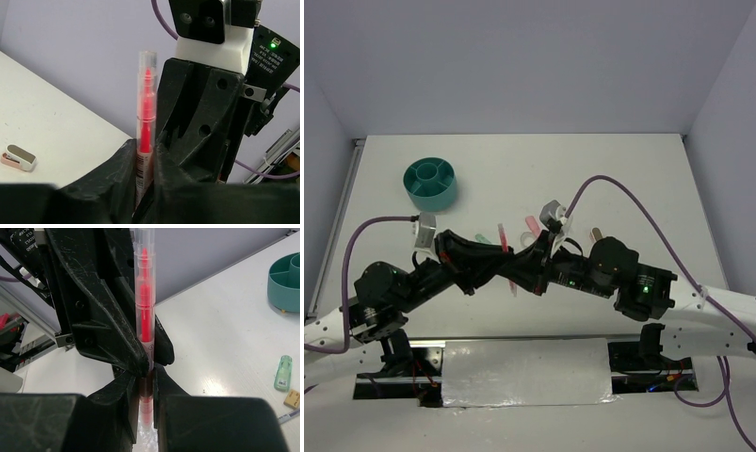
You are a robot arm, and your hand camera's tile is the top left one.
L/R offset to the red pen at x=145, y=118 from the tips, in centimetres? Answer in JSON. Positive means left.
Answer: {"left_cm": -0.2}
